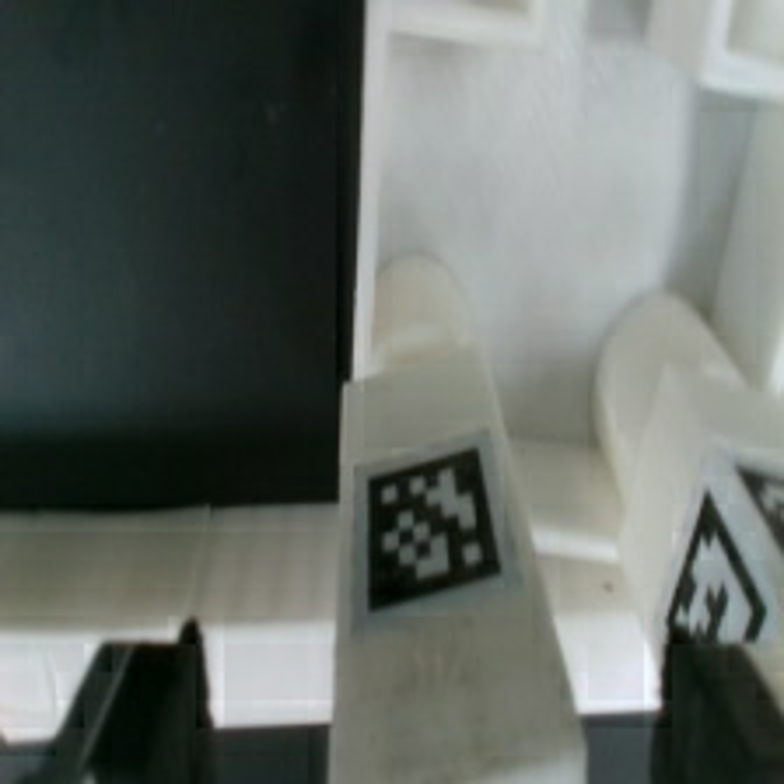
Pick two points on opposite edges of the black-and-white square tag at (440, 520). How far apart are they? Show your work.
Real size ≈ 2.4 cm
Endpoints: (360, 540), (502, 505)
Size in pixels = √((502 - 360)² + (540 - 505)²) = 146 px
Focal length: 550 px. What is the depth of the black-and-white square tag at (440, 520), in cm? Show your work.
Distance = focal length × real size / size in pixels = 550 × 2.4 / 146 = 9.0 cm
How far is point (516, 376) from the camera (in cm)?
15.8
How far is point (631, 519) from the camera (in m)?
0.140
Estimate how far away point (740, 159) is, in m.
0.145
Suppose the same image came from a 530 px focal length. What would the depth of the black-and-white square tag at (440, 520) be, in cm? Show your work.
Distance = focal length × real size / size in pixels = 530 × 2.4 / 146 = 8.7 cm
